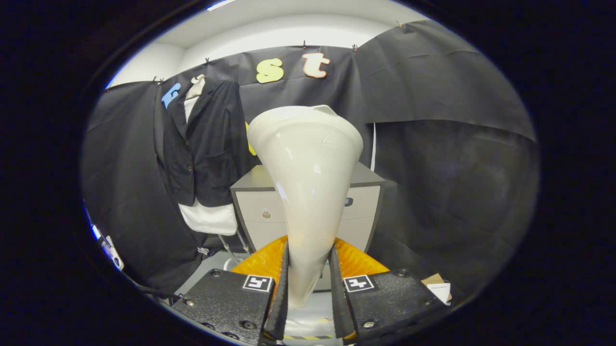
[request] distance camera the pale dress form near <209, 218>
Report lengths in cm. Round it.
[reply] around 56 centimeters
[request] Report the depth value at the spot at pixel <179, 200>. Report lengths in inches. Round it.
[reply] around 21 inches
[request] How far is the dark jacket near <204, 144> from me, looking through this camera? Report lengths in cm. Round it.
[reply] around 50 centimeters
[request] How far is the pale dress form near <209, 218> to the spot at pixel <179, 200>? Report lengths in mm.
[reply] around 185 millimeters
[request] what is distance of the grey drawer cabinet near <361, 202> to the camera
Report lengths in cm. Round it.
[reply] around 53 centimeters
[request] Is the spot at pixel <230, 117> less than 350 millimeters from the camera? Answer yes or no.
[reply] no
